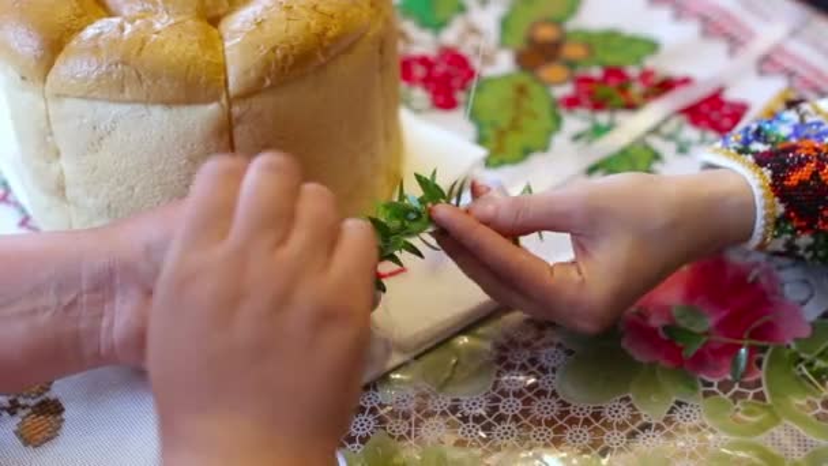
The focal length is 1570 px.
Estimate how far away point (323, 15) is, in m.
0.828
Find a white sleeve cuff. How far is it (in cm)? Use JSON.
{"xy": [756, 187], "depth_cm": 88.8}
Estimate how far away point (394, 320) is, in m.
0.882
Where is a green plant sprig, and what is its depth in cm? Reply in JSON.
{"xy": [414, 218], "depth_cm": 81.4}
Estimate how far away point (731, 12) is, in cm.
112.2
